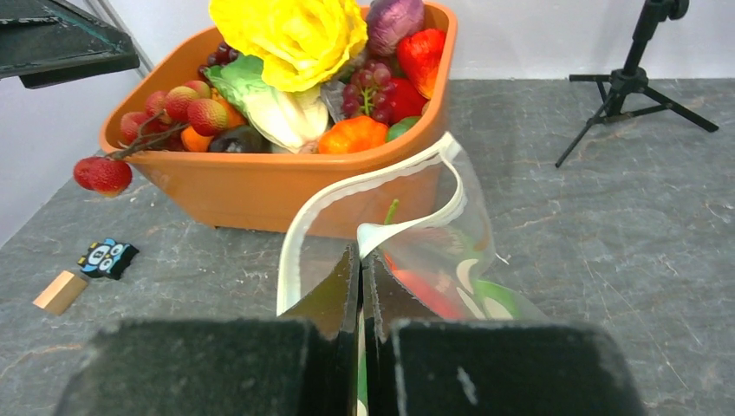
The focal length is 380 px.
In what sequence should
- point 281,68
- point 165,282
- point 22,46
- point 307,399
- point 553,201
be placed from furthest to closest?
point 165,282
point 553,201
point 281,68
point 22,46
point 307,399

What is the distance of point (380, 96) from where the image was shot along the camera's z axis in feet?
1.309

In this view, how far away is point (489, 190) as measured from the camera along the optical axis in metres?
0.458

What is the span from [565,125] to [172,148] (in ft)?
1.600

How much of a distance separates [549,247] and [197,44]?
0.529 m

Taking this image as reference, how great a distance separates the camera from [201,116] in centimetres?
37.6

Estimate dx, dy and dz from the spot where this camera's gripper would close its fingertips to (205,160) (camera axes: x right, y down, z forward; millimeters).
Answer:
(-143, -61, 187)

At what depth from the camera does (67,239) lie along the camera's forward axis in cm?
57.0

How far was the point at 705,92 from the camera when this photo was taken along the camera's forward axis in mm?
483

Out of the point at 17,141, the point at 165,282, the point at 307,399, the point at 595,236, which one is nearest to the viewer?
the point at 307,399

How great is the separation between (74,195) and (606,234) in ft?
2.609

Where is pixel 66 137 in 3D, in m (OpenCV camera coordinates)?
(-0.578, -0.139, 0.716)

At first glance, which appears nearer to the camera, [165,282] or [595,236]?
[595,236]

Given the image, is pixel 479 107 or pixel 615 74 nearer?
pixel 615 74

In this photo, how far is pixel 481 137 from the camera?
0.518 meters

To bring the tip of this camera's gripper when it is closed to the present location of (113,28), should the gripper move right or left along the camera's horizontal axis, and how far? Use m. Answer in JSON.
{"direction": "left", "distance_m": 0.150}

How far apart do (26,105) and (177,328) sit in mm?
874

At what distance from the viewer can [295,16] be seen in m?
0.350

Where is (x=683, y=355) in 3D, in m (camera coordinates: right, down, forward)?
(0.265, 0.122, 0.310)

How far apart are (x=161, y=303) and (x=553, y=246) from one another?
0.460 meters

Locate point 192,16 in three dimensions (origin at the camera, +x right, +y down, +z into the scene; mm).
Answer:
(-332, -370, 715)

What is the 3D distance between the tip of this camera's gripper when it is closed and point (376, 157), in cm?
15.5

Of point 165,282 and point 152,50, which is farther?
point 152,50

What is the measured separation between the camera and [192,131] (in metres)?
0.403

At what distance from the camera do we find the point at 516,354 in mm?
32

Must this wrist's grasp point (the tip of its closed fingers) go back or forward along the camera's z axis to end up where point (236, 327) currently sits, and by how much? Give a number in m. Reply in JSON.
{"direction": "back", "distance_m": 0.116}

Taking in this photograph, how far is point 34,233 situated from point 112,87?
35.5 centimetres
